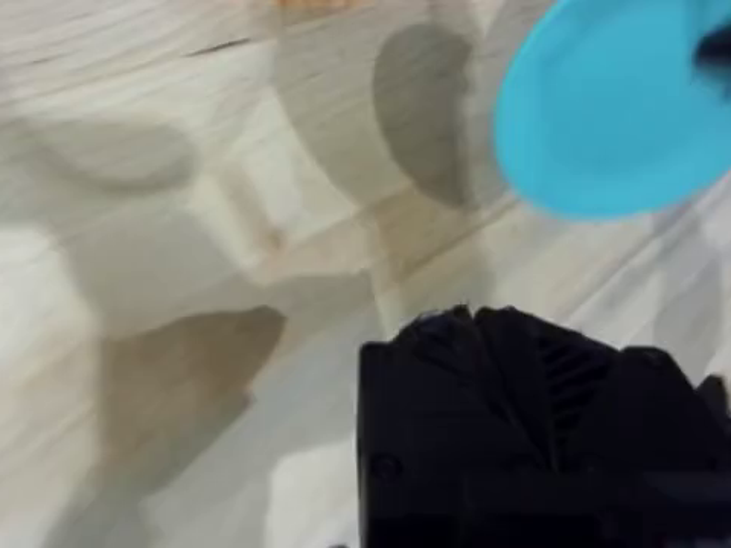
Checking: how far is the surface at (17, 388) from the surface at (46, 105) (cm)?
10.3 cm.
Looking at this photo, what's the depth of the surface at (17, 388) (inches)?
7.7 in.
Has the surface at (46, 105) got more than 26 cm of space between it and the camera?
No.
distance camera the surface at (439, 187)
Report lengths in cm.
31.1 cm.
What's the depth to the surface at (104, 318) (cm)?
21.2 cm.
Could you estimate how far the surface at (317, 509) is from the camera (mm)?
275 mm.
